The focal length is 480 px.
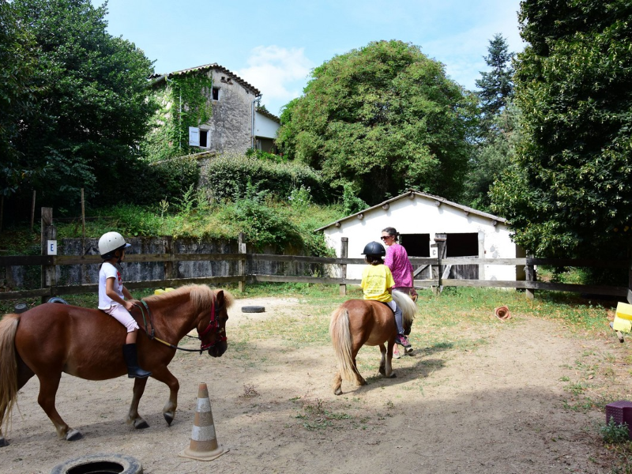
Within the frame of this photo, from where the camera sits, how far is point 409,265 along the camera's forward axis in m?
7.17

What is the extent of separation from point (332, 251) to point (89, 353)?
15.5 m

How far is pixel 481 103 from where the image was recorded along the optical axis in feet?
139

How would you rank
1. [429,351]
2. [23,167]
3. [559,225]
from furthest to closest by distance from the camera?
[23,167] > [559,225] > [429,351]

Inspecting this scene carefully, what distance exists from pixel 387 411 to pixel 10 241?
41.4 feet

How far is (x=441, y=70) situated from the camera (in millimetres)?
27926

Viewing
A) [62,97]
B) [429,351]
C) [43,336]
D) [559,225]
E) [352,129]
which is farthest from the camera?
[352,129]

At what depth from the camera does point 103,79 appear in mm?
17663

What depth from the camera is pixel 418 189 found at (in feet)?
91.2

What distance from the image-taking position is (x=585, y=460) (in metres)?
3.44

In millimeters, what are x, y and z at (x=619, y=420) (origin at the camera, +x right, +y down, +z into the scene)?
(2399, 1451, 3797)

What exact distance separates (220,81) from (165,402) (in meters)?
26.0

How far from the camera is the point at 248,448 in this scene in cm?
378

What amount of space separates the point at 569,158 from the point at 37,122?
610 inches

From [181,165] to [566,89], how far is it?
16.2m

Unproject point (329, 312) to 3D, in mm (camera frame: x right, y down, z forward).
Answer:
(296, 1728, 10904)

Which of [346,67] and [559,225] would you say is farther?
[346,67]

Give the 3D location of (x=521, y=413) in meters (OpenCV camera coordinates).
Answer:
(1.93, 1.66, 4.49)

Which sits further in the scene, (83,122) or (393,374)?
(83,122)

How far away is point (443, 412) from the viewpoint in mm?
4601

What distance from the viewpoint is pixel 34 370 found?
12.7 feet

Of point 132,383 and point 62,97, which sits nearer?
point 132,383

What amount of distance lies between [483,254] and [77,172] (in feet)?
46.3
